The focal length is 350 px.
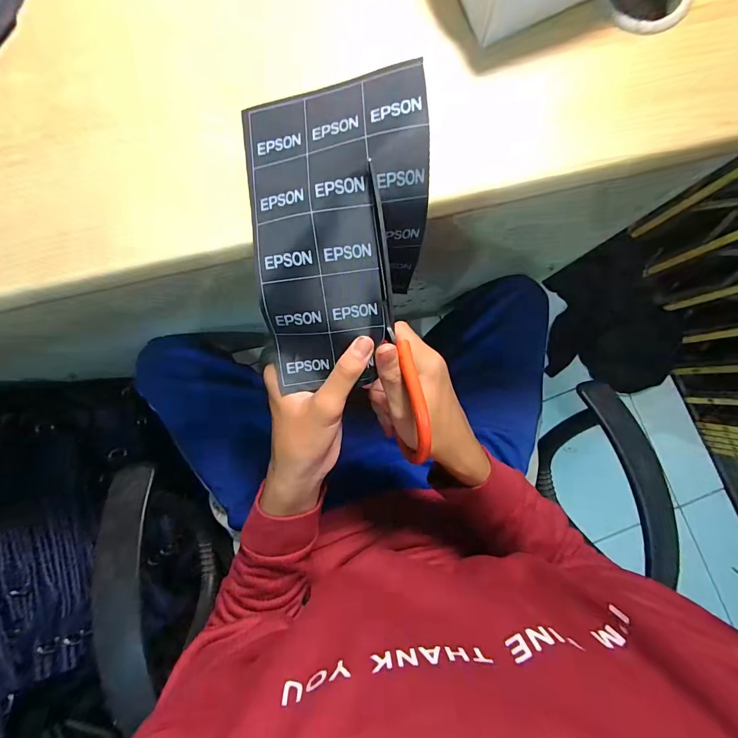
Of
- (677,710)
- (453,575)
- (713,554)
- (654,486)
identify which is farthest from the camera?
(713,554)

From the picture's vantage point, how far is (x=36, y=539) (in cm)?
51.3

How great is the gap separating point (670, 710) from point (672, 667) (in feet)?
0.085

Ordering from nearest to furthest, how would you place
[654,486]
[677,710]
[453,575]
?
1. [677,710]
2. [453,575]
3. [654,486]

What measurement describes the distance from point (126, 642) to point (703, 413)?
132.0 cm

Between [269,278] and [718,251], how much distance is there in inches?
40.12

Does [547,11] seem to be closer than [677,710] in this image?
No

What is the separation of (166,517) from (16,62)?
64.9cm

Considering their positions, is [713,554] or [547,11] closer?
[547,11]

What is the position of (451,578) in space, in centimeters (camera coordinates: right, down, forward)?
(7.3, 18.4, 31.1)

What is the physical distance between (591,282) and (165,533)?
3.795 ft

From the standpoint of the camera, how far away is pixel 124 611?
1.173ft

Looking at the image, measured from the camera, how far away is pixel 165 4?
294 mm

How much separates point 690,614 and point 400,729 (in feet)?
0.702

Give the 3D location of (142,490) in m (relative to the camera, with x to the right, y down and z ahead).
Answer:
(-0.253, 0.136, 0.395)

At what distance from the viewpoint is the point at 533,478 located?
51.0 cm

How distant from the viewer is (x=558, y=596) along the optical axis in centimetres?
24.7

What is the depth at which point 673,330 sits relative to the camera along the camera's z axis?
95.3 cm

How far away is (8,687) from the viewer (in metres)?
0.423

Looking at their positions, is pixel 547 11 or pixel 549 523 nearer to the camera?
pixel 547 11

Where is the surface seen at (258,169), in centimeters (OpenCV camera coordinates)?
(-7.6, -13.7, 24.3)

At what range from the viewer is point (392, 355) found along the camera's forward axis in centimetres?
24.8

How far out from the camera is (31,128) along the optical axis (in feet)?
0.829
